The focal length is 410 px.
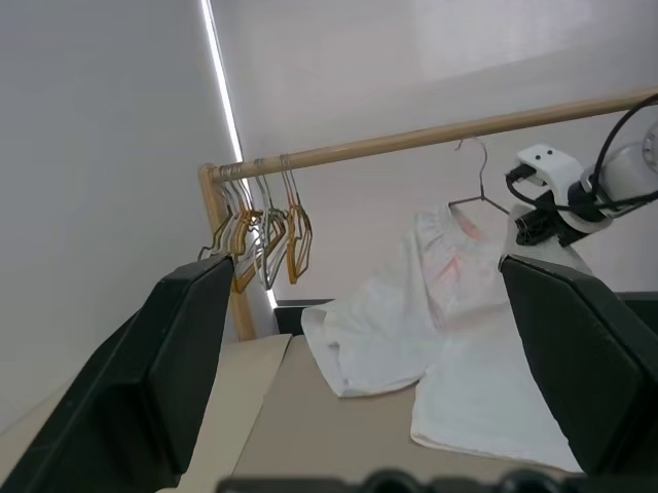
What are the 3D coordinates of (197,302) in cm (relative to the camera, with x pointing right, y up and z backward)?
(-2.5, -1.1, -7.9)

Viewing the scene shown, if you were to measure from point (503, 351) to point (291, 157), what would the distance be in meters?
0.452

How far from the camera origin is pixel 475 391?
48.7cm

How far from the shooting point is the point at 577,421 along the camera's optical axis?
7.4 cm

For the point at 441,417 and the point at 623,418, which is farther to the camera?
the point at 441,417

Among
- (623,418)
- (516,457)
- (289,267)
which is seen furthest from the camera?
(289,267)

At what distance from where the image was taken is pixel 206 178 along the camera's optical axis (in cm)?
71.6

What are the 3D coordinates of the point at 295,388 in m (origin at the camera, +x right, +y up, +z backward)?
(-0.047, -0.202, -0.575)

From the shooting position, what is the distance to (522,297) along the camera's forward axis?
95 millimetres

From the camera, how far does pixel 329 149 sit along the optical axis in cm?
69.8

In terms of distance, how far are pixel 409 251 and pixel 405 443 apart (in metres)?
0.345

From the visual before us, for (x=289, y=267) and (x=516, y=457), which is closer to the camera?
(x=516, y=457)

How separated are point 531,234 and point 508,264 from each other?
0.395 meters

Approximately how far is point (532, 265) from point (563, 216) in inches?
14.90

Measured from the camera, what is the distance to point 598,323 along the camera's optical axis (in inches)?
2.73

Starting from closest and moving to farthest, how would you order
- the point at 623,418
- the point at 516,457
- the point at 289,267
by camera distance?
the point at 623,418
the point at 516,457
the point at 289,267

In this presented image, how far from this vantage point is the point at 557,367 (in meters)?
0.080

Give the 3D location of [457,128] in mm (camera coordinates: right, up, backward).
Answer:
(207, 191, -651)

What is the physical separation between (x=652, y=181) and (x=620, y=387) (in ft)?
1.292

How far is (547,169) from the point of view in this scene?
41.8cm

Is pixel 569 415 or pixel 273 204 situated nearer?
pixel 569 415

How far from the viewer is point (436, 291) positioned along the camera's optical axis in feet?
2.248

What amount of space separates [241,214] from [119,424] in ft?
2.262
